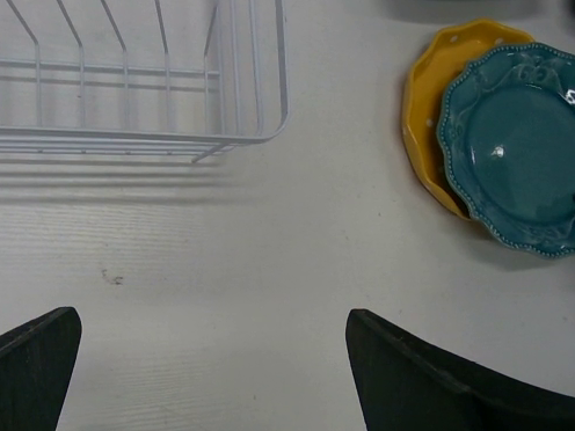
**Question:** Is the teal scalloped plate at column 521, row 126 beyond where the jaws end up after a 10 centimetres advance along their pointing direction?
A: No
B: Yes
**Answer:** B: Yes

**Question:** How big is the sideways gap from the hand to the dish rack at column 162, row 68, and which way?
A: right by 4.9 centimetres
B: left by 4.9 centimetres
**Answer:** B: left by 4.9 centimetres

**Question:** sideways move needed to align with the teal scalloped plate at column 521, row 126?
A: left by 27.5 centimetres
B: right by 27.5 centimetres
**Answer:** B: right by 27.5 centimetres

**Question:** How far must the jaws travel forward to reach the level of the dish rack?
A: 40.8 centimetres
B: 26.2 centimetres
**Answer:** B: 26.2 centimetres

**Question:** In the left-right direction, how far is the orange-yellow dotted plate at column 461, row 43 from the fingers?
A: right by 21.9 centimetres
B: left by 21.9 centimetres
**Answer:** A: right by 21.9 centimetres

**Question:** gripper pushed 20 centimetres where it points... still short of the orange-yellow dotted plate at column 461, row 43?
A: No
B: Yes
**Answer:** B: Yes

